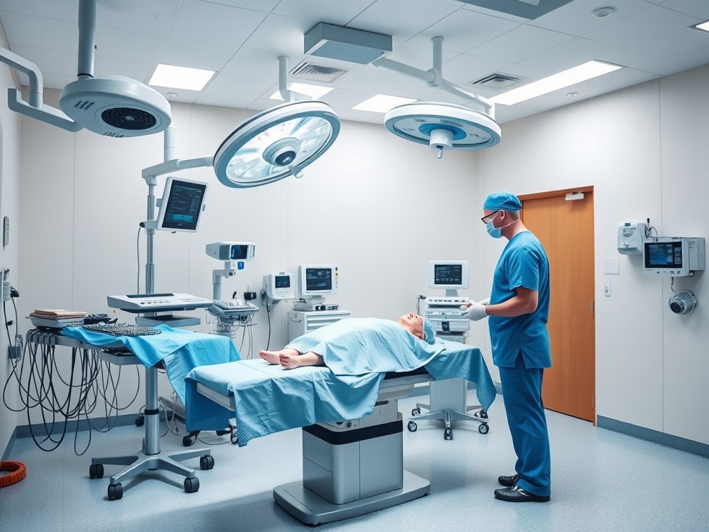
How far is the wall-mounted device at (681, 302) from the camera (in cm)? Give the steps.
Edge pixels: (668, 302), (697, 302)
Actual span: about 19.5 cm
Span in pixels = 697 - 668 = 29 px
Focal length: about 570 px
Depth = focal length * actual span / span in pixels = 570 * 19.5 / 29 = 383.3 cm
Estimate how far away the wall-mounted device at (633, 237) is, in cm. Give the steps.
Edge pixels: (632, 222), (632, 255)
Actual span: about 23.8 cm
Span in pixels = 255 - 222 = 33 px
Depth = focal length * actual span / span in pixels = 570 * 23.8 / 33 = 411.1 cm
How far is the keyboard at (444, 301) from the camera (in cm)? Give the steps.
Edge pixels: (425, 301), (468, 302)
Actual span: about 36.4 cm
Span in pixels = sqrt((468 - 425)^2 + (302 - 301)^2) = 43 px
Depth = focal length * actual span / span in pixels = 570 * 36.4 / 43 = 482.5 cm
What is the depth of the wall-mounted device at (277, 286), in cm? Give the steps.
Edge pixels: (263, 286), (293, 286)
Actual span: about 24.8 cm
Span in pixels = 293 - 263 = 30 px
Depth = focal length * actual span / span in pixels = 570 * 24.8 / 30 = 471.2 cm
